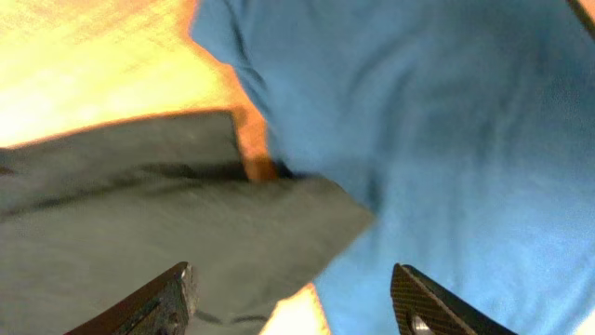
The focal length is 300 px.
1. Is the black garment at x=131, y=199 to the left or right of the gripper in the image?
left
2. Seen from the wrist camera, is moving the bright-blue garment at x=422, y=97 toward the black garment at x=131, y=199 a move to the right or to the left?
left
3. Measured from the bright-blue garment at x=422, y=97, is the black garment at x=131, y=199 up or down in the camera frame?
down
